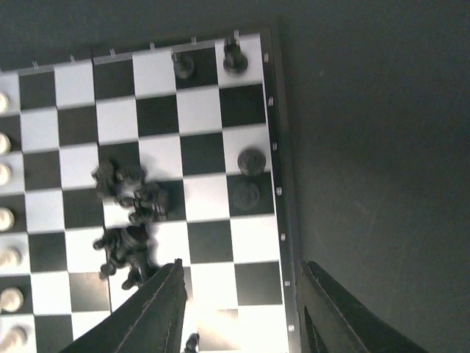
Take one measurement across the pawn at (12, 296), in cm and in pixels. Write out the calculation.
Actual size ≈ 1.8 cm
Edges: (12, 287), (12, 312)
Apparent size = 312 - 287 = 25 px
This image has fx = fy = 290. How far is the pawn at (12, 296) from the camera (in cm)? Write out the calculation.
Depth = focal length * actual size / apparent size = 290 * 1.8 / 25 = 20.9 cm
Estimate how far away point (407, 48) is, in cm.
20.8
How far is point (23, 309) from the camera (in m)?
0.220
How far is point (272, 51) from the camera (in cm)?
20.2
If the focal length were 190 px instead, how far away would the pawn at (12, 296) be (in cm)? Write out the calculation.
Depth = focal length * actual size / apparent size = 190 * 1.8 / 25 = 13.7 cm
